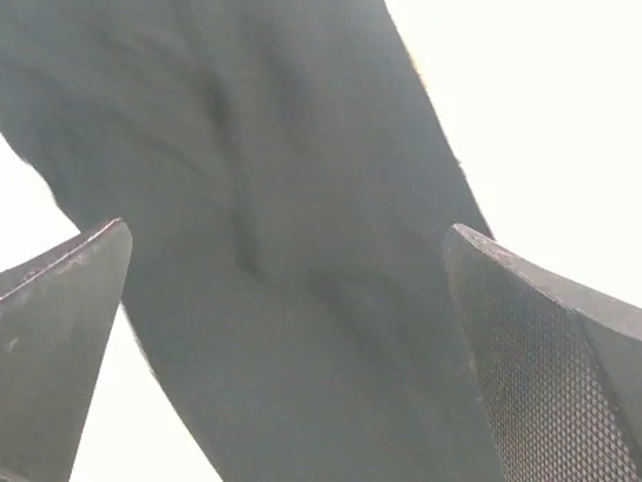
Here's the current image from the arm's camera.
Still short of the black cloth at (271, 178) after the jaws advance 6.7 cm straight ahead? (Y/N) Y
